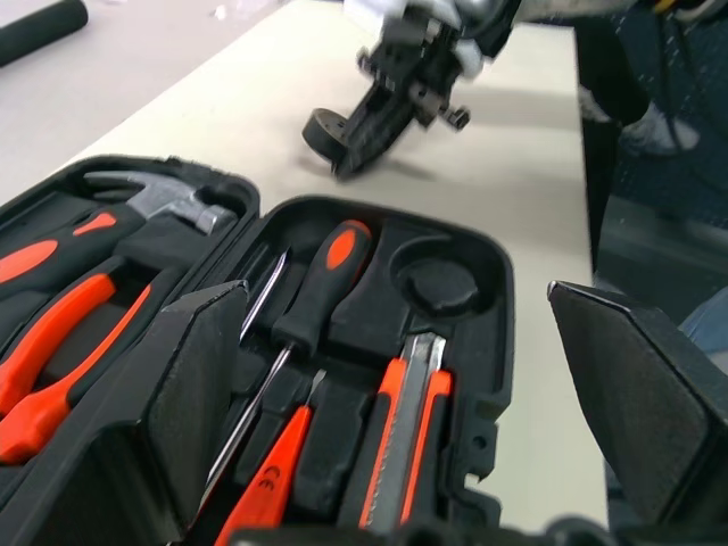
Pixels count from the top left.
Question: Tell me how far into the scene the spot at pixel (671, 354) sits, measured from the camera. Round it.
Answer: approximately 0.07 metres

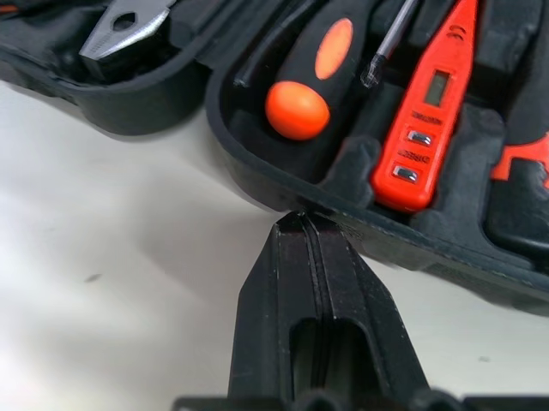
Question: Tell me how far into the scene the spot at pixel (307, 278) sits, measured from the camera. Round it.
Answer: approximately 0.06 metres

